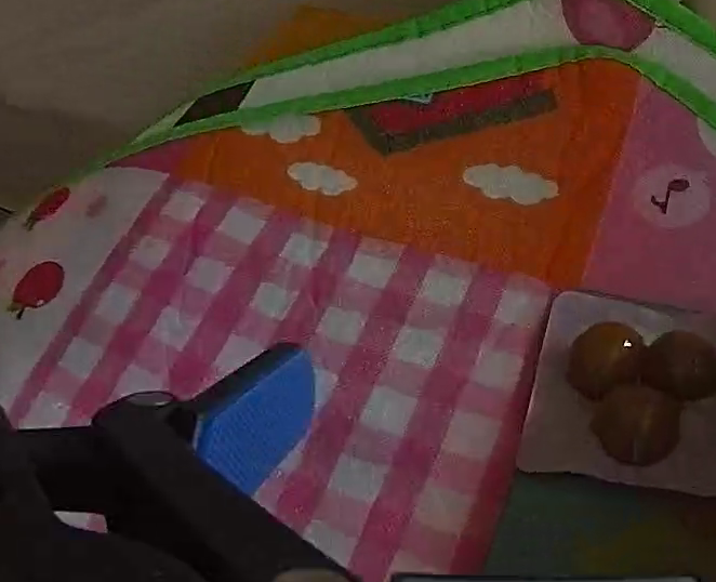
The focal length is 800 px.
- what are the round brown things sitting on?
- a pale, squarish tray or plate
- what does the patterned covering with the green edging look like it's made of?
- It looks like a thin woven or fabric-like sheet with a printed pattern.
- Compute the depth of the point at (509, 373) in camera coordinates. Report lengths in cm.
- Seen from the camera, the point at (509, 373) lies at a depth of 28.6 cm.
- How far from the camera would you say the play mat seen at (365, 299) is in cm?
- The play mat seen at (365, 299) has a depth from the camera of 31.7 cm.
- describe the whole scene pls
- A dim view over a colourful printed mat with pink-and-white checks, an orange section with white clouds, and bright green edging. A black gripper with a blue pad reaches in from the lower left. At the right, three round brownish objects sit together on a pale tray.
